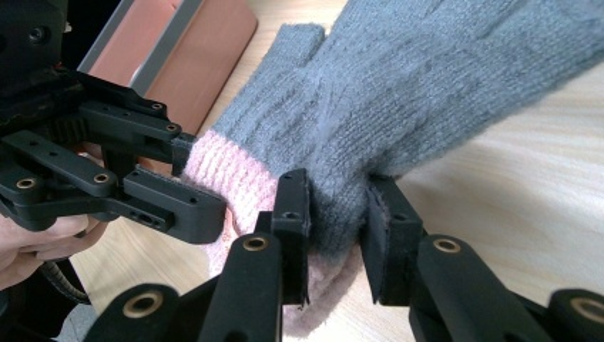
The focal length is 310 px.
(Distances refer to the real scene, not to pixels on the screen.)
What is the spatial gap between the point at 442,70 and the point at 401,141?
0.023 metres

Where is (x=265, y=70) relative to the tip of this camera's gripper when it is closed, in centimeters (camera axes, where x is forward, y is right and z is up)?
(3.5, -2.6, 5.5)

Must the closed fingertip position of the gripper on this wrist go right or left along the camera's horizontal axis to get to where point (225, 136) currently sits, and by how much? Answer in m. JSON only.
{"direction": "left", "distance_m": 0.040}

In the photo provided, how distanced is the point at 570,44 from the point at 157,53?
308 mm

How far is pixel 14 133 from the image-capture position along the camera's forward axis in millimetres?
137

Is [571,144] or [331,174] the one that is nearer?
[331,174]

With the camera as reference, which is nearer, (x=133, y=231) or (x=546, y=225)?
(x=546, y=225)

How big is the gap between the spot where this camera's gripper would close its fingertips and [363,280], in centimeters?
10.7

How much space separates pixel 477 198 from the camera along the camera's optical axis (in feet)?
0.580

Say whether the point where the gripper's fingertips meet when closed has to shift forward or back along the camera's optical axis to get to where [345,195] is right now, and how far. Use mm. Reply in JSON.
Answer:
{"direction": "back", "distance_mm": 22}

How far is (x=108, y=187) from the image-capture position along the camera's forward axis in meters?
0.126

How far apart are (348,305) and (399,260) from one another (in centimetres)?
13.5

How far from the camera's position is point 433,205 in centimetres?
18.8

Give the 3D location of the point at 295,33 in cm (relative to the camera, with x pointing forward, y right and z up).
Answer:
(14.9, -0.3, 6.6)

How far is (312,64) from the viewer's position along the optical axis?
12.4 cm

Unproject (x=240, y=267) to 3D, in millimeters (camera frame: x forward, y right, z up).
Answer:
(61, -12, -19)

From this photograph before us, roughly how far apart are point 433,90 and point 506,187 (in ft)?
0.393

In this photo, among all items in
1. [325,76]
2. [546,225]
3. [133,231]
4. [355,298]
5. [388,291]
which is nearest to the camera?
[388,291]

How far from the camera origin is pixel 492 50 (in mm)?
82

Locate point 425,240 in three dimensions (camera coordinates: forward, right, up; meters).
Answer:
(0.070, 0.028, -0.016)

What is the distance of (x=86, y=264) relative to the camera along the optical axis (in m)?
0.390

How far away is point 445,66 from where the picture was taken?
0.086 meters

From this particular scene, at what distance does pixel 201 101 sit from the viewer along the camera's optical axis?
1.139ft

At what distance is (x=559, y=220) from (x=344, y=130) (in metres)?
0.136

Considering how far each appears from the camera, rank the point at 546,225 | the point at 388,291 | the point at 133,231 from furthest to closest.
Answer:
the point at 133,231
the point at 546,225
the point at 388,291

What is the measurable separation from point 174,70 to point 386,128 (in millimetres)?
285

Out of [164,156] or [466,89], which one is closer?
[466,89]
